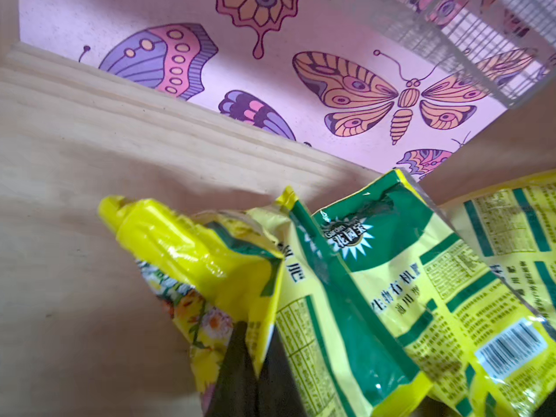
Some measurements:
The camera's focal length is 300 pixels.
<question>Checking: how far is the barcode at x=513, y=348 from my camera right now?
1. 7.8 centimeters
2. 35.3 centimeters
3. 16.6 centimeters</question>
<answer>3</answer>
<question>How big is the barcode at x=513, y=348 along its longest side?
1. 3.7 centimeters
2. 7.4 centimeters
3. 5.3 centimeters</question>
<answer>1</answer>
